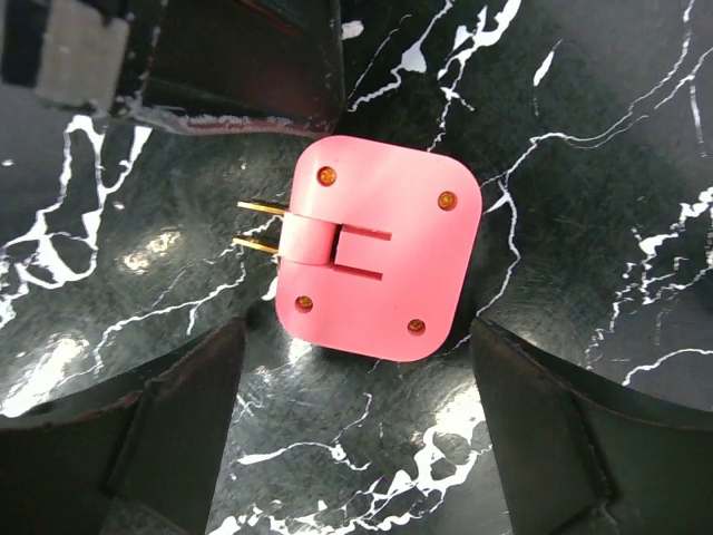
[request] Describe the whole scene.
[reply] A pink, rounded-square plug adapter with two metal prongs lies on a shiny black surface with white marble-like veins. Two dark gripper fingers reach in from the bottom of the view, and part of another dark object is at the top left.
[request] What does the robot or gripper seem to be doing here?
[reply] It seems to be reaching for or handling a pink plug adapter on a dark marbled surface.
[request] From the camera, how far is the point at (541,60)? No need to be exact.
[reply] Approximately 13 centimetres.
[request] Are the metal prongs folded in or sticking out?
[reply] Sticking out
[request] Depth estimate for the point at (270,191), please. No need to be exact.
[reply] I'd estimate 14 centimetres.
